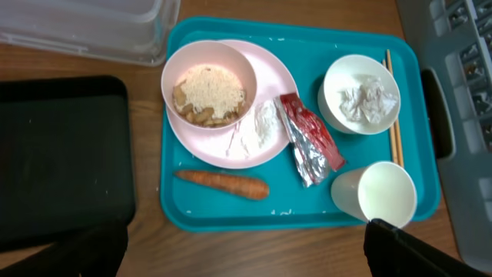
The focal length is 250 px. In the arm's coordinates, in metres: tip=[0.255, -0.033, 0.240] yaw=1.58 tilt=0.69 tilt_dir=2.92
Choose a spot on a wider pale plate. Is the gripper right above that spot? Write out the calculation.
Wider pale plate: at (207, 143)
Spot straight below the gripper: (210, 203)
Gap right in the image: about -0.007 m
Gap up in the image: about 0.081 m
Image right, in the arm's axes = (cos(yaw), sin(yaw)) = (cos(1.58), sin(1.58)) = (-0.009, 1.000)
Image up, in the arm's axes = (-sin(yaw), cos(yaw)) = (-1.000, -0.009)
Move = gap right * image right + gap up * image up = -0.007 * (-0.009, 1.000) + 0.081 * (-1.000, -0.009) = (-0.081, -0.008) m
Target = tip + move = (0.255, -0.033) + (-0.081, -0.008) = (0.174, -0.041) m
Distance to move = sqrt((-0.081)^2 + (-0.008)^2) = 0.081 m
Lined up (within 0.02 m)? 0.081 >= 0.02, so no
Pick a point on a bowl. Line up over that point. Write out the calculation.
Bowl: at (354, 68)
Spot straight below the gripper: (210, 203)
Gap right in the image: about 0.206 m
Gap up in the image: about 0.200 m
Image right, in the arm's axes = (cos(yaw), sin(yaw)) = (cos(1.58), sin(1.58)) = (-0.009, 1.000)
Image up, in the arm's axes = (-sin(yaw), cos(yaw)) = (-1.000, -0.009)
Move = gap right * image right + gap up * image up = 0.206 * (-0.009, 1.000) + 0.200 * (-1.000, -0.009) = (-0.202, 0.204) m
Target = tip + move = (0.255, -0.033) + (-0.202, 0.204) = (0.053, 0.171) m
Distance to move = sqrt((-0.202)^2 + 0.204^2) = 0.287 m
Lined up to begin with (within 0.02 m)? 0.287 >= 0.02, so no
